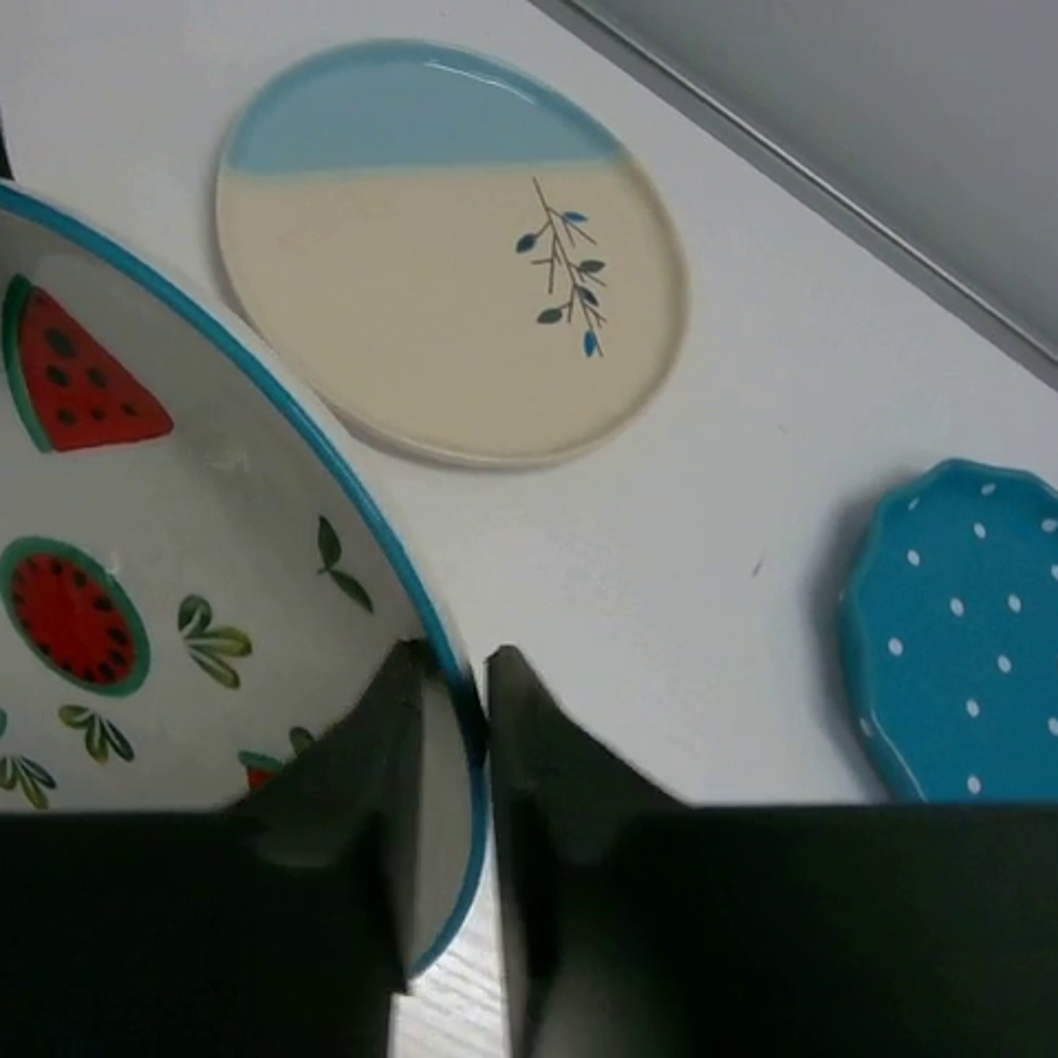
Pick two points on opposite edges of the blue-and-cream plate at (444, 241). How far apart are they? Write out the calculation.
Real size ≈ 20.8 cm
Edges: (278, 77), (625, 425)
Size in pixels = sqrt((625 - 278)^2 + (425 - 77)^2) = 491 px
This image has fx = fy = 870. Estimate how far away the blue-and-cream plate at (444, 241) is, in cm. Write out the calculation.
Distance from the camera = focal length * real size / size in pixels = 870 * 20.8 / 491 = 36.9 cm
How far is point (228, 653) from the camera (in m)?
0.18
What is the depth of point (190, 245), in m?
0.33
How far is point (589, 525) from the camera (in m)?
0.35
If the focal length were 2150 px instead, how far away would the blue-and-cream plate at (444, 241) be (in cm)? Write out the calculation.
Distance from the camera = focal length * real size / size in pixels = 2150 * 20.8 / 491 = 91.1 cm
